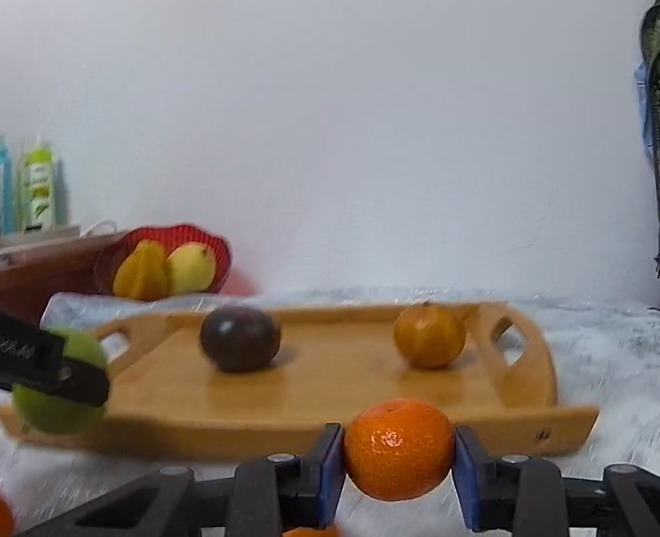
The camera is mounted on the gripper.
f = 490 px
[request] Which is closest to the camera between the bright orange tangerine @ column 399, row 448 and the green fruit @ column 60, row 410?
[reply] the bright orange tangerine
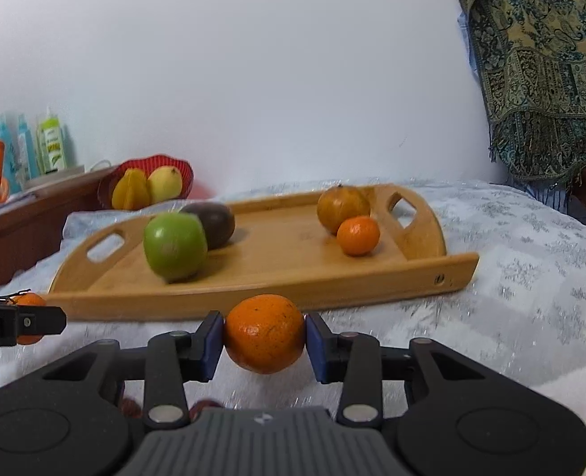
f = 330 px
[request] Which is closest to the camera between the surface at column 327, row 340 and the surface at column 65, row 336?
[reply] the surface at column 327, row 340
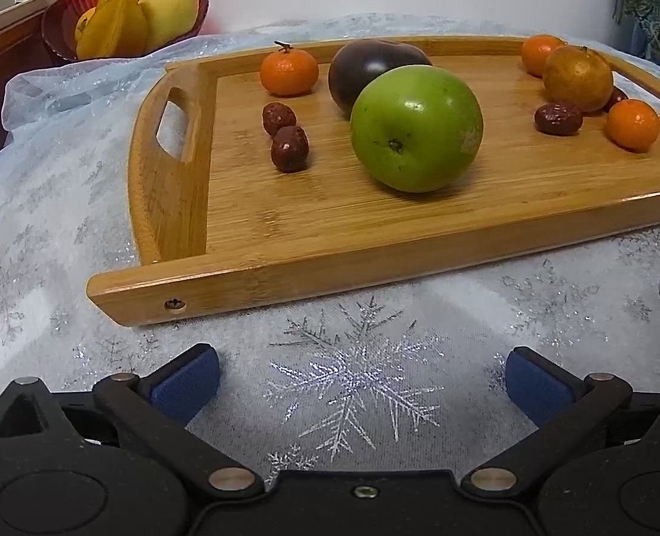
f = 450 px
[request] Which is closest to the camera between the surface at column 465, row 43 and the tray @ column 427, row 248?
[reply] the tray @ column 427, row 248
